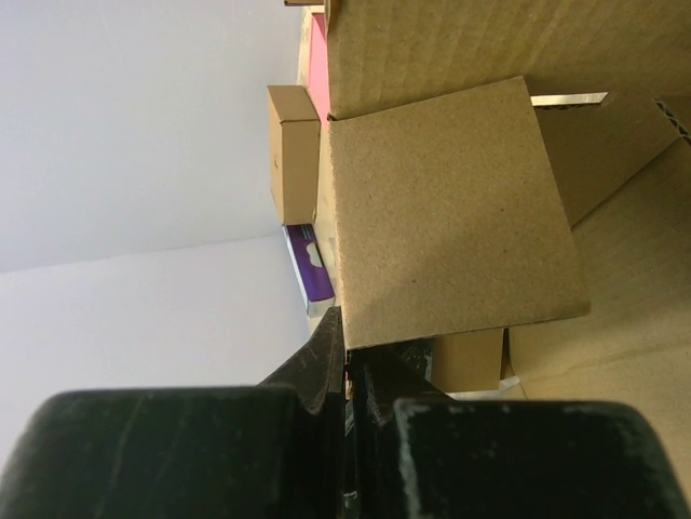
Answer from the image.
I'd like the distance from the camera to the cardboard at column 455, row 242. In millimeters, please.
approx. 88 mm

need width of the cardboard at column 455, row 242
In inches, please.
approx. 1.8 in

